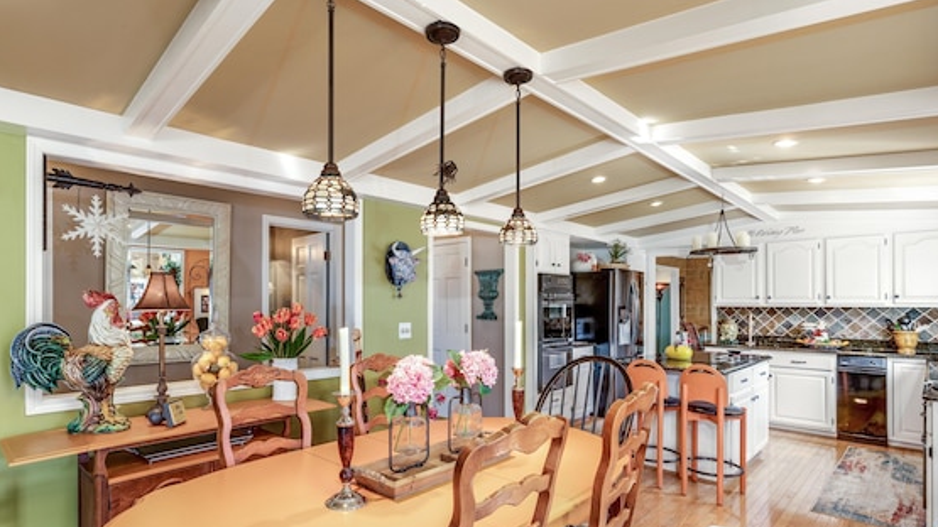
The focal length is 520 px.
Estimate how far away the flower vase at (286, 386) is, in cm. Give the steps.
Opposite edges: (284, 358), (284, 402)
True size ≈ 26.6 cm
Size in the image = 402 - 358 = 44 px
Depth = focal length * true size / size in the image = 520 * 26.6 / 44 = 314.4 cm
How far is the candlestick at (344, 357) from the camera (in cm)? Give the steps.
Opposite edges: (344, 326), (344, 396)
True size ≈ 20.8 cm
Size in the image = 396 - 326 = 70 px
Depth = focal length * true size / size in the image = 520 * 20.8 / 70 = 154.5 cm
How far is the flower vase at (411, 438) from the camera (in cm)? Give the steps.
Opposite edges: (410, 404), (409, 470)
True size ≈ 25.0 cm
Size in the image = sqrt((410 - 409)^2 + (470 - 404)^2) = 66 px
Depth = focal length * true size / size in the image = 520 * 25.0 / 66 = 197.0 cm
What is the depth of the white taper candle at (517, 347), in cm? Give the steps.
Opposite edges: (518, 320), (518, 368)
True size ≈ 19.7 cm
Size in the image = 368 - 320 = 48 px
Depth = focal length * true size / size in the image = 520 * 19.7 / 48 = 213.4 cm
